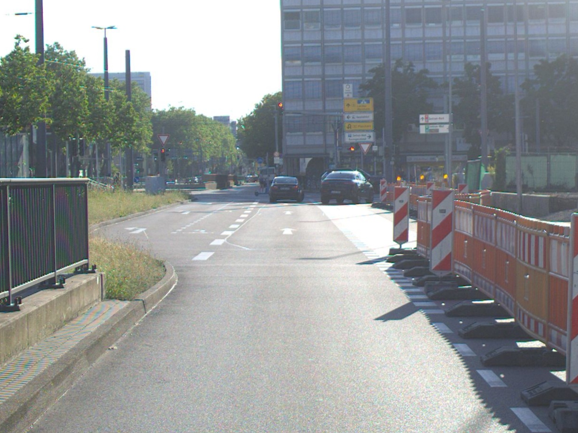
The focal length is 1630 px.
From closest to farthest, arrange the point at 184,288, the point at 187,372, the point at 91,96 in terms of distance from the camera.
the point at 187,372
the point at 184,288
the point at 91,96

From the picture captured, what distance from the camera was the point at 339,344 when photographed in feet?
48.1

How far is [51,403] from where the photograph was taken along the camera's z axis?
33.8 ft

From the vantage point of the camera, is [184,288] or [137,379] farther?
[184,288]

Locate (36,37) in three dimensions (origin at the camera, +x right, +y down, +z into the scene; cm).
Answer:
(-806, -569, 5192)

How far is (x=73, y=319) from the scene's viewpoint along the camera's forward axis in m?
14.2

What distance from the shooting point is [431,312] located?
17.7m

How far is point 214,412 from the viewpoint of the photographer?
408 inches

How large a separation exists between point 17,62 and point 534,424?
43562 millimetres

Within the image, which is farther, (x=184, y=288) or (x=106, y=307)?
(x=184, y=288)

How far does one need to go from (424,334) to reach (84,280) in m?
3.38

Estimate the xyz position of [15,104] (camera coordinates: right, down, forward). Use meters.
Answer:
(-8.69, -3.54, 51.79)

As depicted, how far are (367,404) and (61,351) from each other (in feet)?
9.15

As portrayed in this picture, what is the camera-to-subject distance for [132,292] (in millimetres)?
17935

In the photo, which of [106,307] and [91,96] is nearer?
[106,307]

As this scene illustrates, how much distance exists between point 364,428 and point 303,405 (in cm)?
99

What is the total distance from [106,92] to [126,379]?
199 feet

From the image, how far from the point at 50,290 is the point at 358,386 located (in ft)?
13.2

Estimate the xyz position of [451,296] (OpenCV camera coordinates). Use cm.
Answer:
(201, 98, 2019)

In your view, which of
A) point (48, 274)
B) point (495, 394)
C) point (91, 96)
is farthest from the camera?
point (91, 96)

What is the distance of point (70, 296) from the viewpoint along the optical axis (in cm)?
1424

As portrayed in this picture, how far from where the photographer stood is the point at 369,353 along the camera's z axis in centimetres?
1388

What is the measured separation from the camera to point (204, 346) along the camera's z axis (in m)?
14.5
